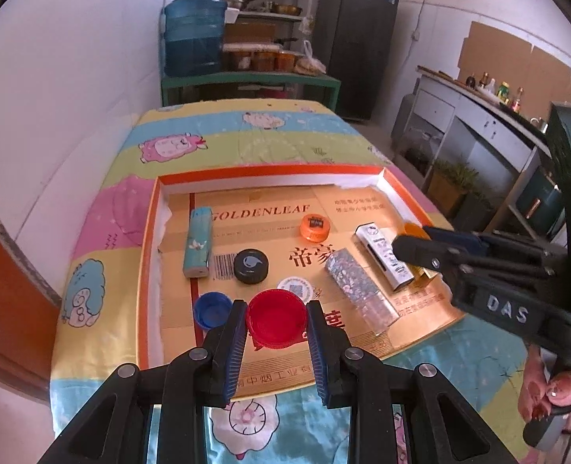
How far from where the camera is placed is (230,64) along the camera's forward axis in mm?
885

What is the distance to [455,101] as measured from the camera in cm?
94.2

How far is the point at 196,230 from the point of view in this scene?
0.217m

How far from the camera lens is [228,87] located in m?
1.501

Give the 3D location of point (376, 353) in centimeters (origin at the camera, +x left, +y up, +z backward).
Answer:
(-7.4, -9.7, -16.8)

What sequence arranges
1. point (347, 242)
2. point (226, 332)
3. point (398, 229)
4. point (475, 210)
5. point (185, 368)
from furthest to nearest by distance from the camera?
1. point (475, 210)
2. point (398, 229)
3. point (347, 242)
4. point (226, 332)
5. point (185, 368)

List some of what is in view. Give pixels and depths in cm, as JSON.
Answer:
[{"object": "teal lighter", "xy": [197, 247], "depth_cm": 20.0}, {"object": "black cap", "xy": [251, 266], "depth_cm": 19.7}, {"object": "red bottle cap", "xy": [276, 323], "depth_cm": 11.5}, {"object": "blue cap", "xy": [213, 310], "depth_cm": 16.8}, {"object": "small orange cap", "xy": [315, 227], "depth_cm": 23.9}, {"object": "orange-rimmed cardboard tray", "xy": [267, 169], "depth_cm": 27.9}]

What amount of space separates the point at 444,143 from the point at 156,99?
1441mm

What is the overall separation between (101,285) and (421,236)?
0.903 ft

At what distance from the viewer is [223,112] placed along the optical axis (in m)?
0.495

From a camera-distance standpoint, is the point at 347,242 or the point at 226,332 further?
the point at 347,242

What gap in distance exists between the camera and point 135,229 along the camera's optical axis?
226mm

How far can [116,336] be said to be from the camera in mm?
146

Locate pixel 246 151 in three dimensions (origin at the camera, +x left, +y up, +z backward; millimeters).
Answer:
(60, 125, -363)

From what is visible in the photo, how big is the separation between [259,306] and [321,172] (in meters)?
0.224

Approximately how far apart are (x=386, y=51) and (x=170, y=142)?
2.315 metres

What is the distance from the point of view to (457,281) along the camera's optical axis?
9.1 cm

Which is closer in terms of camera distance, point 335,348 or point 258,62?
point 335,348
